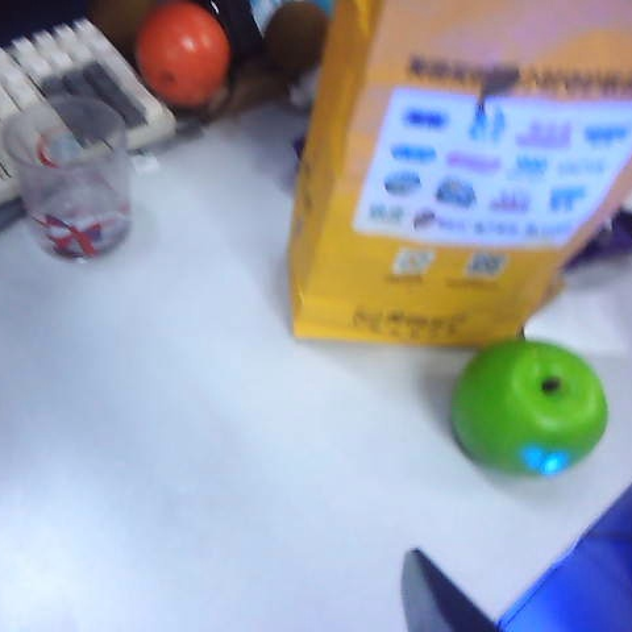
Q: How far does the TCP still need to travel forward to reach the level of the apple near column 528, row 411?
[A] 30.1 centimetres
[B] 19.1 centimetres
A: B
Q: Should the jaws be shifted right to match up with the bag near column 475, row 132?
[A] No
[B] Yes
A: B
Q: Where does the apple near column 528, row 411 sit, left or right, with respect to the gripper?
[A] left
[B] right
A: B
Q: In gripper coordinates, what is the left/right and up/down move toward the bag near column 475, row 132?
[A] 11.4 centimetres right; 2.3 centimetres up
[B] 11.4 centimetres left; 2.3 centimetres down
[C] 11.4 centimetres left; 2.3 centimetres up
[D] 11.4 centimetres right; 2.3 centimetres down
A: A
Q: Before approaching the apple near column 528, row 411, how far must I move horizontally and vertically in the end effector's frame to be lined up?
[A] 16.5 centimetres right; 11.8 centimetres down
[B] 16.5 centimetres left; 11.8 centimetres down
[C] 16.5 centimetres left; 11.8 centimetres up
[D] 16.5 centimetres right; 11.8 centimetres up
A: A
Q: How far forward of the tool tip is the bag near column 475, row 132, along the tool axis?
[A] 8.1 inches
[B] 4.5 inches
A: A
